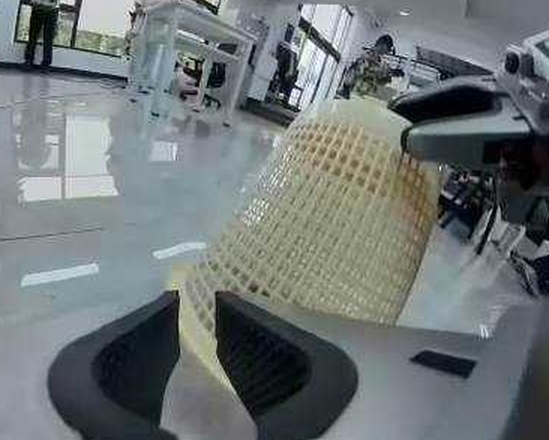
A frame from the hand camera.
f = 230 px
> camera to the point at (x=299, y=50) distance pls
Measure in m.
5.231 metres.
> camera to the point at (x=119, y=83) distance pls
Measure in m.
2.422 metres.
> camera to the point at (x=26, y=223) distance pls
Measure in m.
0.241 metres.
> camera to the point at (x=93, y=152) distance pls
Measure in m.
0.545 metres.
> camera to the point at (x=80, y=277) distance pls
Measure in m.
0.248 metres.
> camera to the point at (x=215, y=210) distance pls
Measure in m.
0.578 metres.
